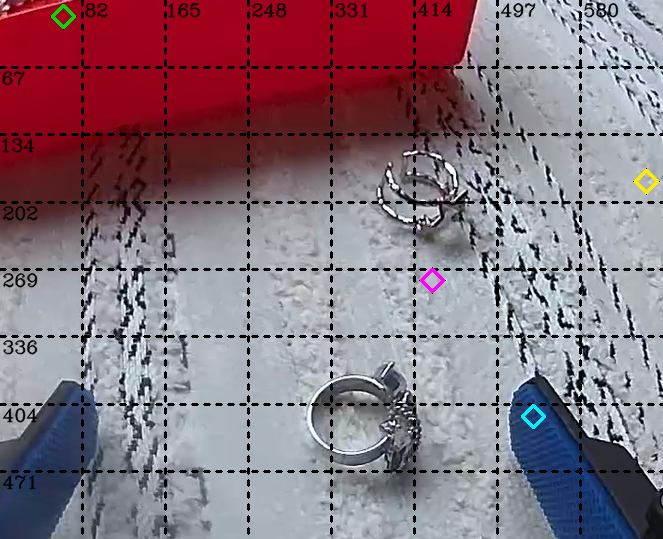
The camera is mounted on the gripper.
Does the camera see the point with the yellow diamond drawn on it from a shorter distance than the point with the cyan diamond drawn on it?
no
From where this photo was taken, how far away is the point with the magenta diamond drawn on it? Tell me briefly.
5.9 inches.
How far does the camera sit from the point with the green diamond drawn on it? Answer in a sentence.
The camera is 5.1 inches from the point with the green diamond drawn on it.
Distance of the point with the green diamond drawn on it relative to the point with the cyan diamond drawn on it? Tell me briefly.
About 5.9 inches apart.
